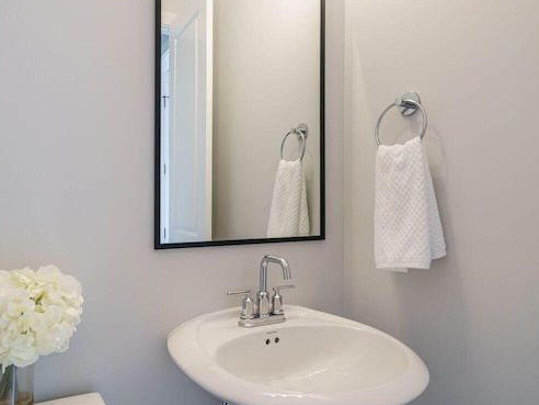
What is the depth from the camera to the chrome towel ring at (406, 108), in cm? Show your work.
Edge pixels: (415, 92), (377, 147)
Physical size across the line of sight ≈ 20.6 cm
Size in pixels = √((415 - 377)² + (147 - 92)²) = 67 px
Focal length ≈ 370 px
Distance from the camera = focal length · physical size / size in pixels = 370 · 20.6 / 67 = 113.8 cm
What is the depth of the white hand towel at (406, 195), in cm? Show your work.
Edge pixels: (416, 136), (416, 269)
Physical size across the line of sight ≈ 38.2 cm
Size in pixels = 269 - 136 = 133 px
Distance from the camera = focal length · physical size / size in pixels = 370 · 38.2 / 133 = 106.3 cm
